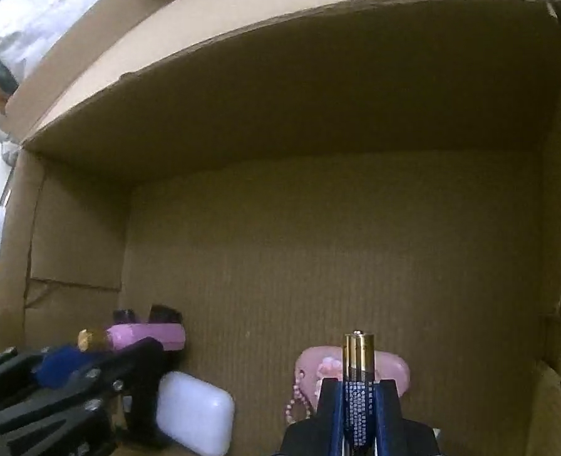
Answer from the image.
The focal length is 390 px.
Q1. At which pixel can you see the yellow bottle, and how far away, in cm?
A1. I'd need a view that shows the yellow bottle, and this one doesn't.

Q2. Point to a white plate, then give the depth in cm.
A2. This photo doesn't show any white plate.

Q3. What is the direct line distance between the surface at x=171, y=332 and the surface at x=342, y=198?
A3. 11.8 cm.

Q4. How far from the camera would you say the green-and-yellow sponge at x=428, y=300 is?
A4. This photo doesn't show any green-and-yellow sponge.

